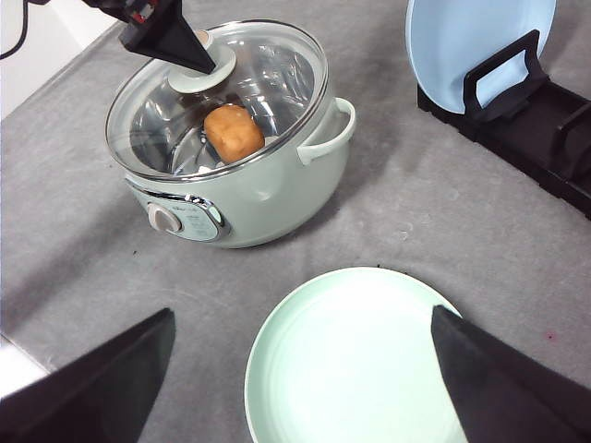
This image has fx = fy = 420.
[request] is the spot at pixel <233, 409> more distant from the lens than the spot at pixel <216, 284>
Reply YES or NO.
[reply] NO
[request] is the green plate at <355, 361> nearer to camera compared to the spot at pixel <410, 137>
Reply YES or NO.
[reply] YES
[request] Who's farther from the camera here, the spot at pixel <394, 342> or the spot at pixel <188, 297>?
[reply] the spot at pixel <188, 297>
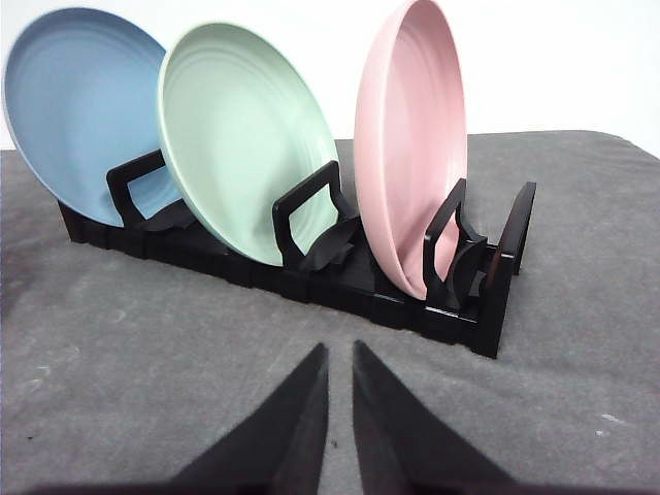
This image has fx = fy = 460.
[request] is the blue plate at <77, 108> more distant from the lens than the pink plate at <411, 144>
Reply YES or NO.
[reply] YES
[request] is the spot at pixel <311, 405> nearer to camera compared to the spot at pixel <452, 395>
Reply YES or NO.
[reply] YES
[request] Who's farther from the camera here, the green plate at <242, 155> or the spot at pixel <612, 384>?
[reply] the green plate at <242, 155>
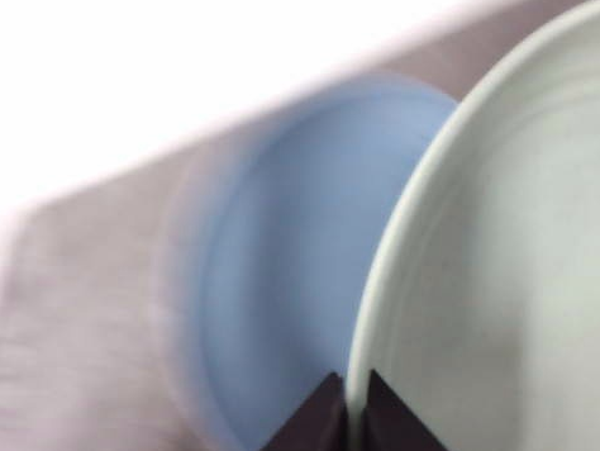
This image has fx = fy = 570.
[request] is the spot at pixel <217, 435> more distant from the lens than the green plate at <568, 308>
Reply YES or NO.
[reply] YES
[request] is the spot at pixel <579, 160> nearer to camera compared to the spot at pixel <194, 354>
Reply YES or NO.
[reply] YES
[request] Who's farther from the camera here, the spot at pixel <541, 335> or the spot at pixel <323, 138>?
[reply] the spot at pixel <323, 138>
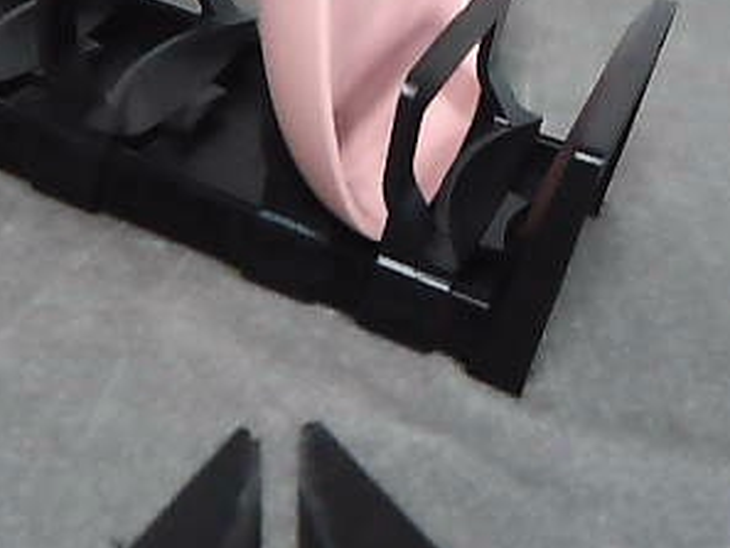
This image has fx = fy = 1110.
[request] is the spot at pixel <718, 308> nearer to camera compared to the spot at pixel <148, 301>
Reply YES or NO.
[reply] NO
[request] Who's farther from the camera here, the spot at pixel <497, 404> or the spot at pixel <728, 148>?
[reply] the spot at pixel <728, 148>
